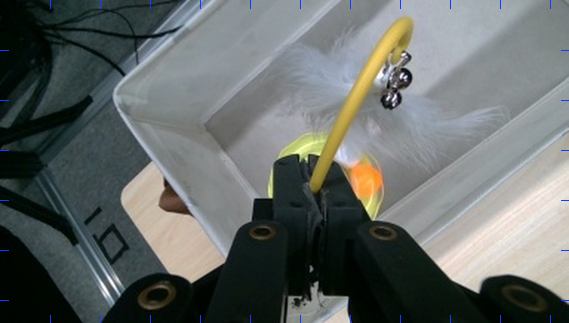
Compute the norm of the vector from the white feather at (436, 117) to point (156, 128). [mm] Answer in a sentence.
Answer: The distance is about 341 millimeters.
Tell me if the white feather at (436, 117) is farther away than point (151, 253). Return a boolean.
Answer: false
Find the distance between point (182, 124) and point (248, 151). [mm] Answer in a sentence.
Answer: It's about 99 millimeters.
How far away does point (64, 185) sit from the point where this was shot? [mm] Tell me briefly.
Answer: Depth: 1260 millimeters.
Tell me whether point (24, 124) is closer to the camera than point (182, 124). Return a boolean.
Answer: false
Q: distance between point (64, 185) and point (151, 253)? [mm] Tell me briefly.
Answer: Roughly 472 millimeters.
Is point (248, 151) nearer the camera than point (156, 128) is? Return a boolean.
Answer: false
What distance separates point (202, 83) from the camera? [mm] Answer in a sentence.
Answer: It's about 398 millimeters away.
